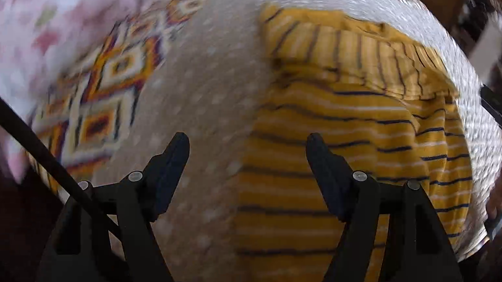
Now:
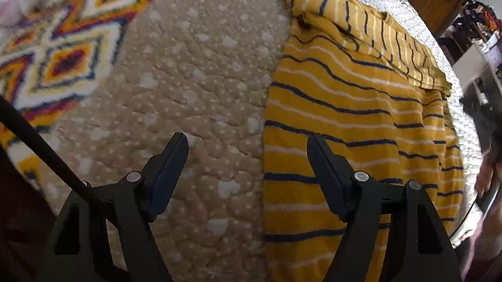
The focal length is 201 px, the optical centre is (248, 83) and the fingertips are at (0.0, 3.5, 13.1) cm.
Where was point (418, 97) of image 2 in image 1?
[410, 117]
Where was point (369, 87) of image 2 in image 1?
[351, 118]
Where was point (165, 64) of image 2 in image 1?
[168, 124]
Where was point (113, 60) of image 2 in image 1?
[131, 123]
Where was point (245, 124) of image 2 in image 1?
[228, 167]
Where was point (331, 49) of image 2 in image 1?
[308, 90]
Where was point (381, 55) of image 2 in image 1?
[366, 81]
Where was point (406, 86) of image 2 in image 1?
[396, 107]
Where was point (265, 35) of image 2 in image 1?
[250, 85]
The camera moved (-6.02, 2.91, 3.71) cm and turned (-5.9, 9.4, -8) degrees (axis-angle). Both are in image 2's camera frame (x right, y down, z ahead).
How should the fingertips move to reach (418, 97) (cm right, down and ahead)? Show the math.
Same point in image 1: (410, 117)
Lens distortion: too large to triangulate
Depth ≈ 20.0 cm
Right of the camera ≈ 23.1 cm
Down from the camera ≈ 2.0 cm
Offset = (right, down, depth) − fingertips = (23.1, 2.0, 20.0) − (0.0, 3.5, 13.1) = (23.1, -1.5, 6.9) cm
Between the fingers? no
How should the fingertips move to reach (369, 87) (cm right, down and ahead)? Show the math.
Same point in image 1: (351, 118)
Lens distortion: too large to triangulate
Depth ≈ 21.1 cm
Right of the camera ≈ 14.7 cm
Down from the camera ≈ 0.5 cm
Offset = (right, down, depth) − fingertips = (14.7, 0.5, 21.1) − (0.0, 3.5, 13.1) = (14.7, -3.0, 8.0) cm
Between the fingers? no
